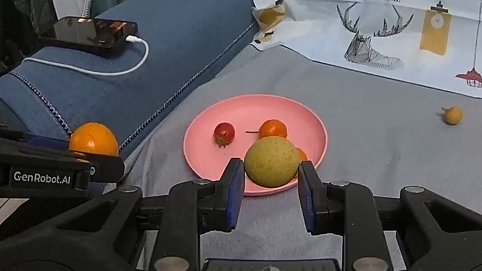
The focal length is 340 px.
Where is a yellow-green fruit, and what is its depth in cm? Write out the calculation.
Pixel: (273, 158)
Endpoints: (252, 181), (291, 143)
Size in pixels = √((291 − 252)² + (181 − 143)²) = 54 px
Actual size ≈ 2.4 cm
Depth = focal length × actual size / size in pixels = 340 × 2.4 / 54 = 15.1 cm
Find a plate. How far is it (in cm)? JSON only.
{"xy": [246, 111], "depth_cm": 53.6}
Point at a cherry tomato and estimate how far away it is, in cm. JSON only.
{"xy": [223, 135], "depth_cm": 47.2}
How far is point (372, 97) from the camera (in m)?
0.575
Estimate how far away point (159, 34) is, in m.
0.510
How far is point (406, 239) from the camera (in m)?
0.079
